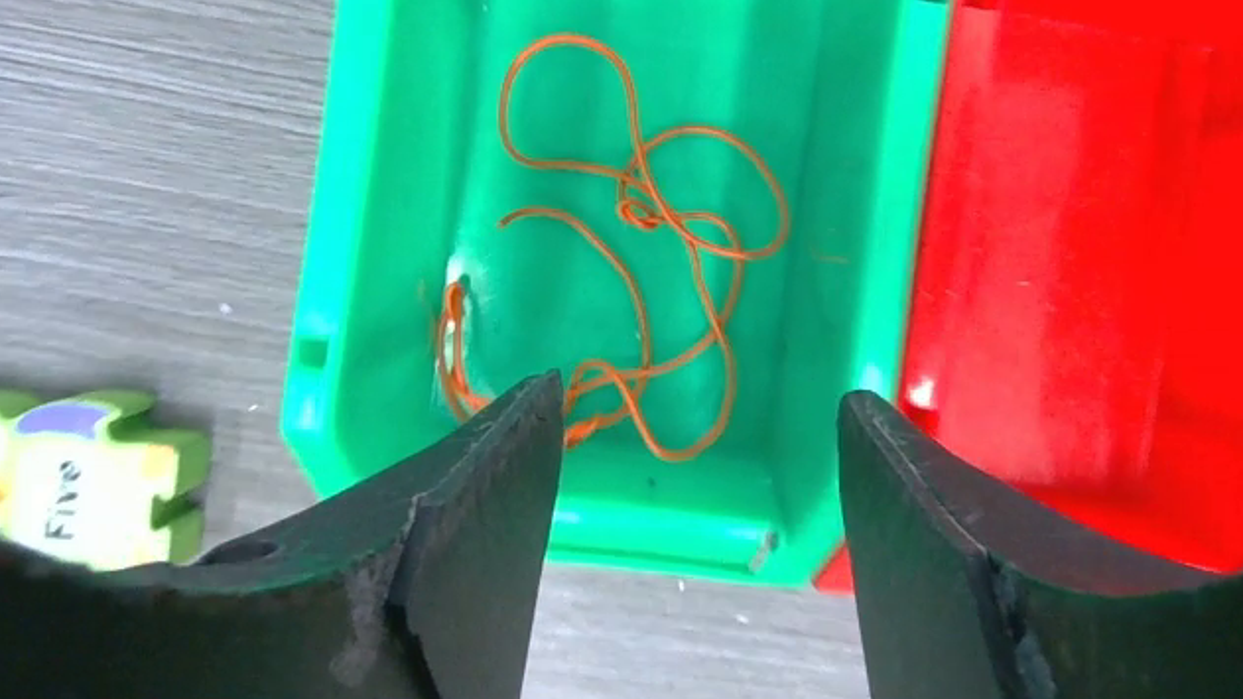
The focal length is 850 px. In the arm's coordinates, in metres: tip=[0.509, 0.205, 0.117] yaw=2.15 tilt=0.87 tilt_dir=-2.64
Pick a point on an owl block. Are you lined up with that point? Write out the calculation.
Owl block: at (62, 475)
Going straight down, the gripper lands at: (672, 359)
Gap right in the picture ≈ -0.160 m
Gap up in the picture ≈ -0.028 m
Picture right, in the arm's axes = (cos(yaw), sin(yaw)) = (cos(2.15), sin(2.15)) = (-0.547, 0.837)
Picture up, in the arm's axes = (-sin(yaw), cos(yaw)) = (-0.837, -0.547)
Move = gap right × picture right + gap up × picture up = -0.160 × (-0.547, 0.837) + (-0.028) × (-0.837, -0.547) = (0.111, -0.119) m
Target = tip + move = (0.509, 0.205) + (0.111, -0.119) = (0.620, 0.086) m
Length of the move = √(0.111² + (-0.119)²) = 0.163 m
Lined up (within 0.02 m)? 0.163 ≥ 0.02, so no
